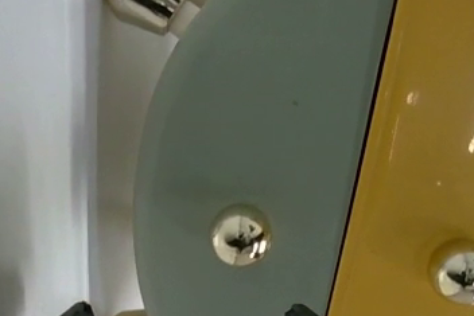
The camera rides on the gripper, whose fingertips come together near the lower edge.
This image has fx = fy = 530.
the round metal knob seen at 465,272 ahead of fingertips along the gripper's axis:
2.7cm.
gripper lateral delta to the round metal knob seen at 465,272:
Right 9.4cm.
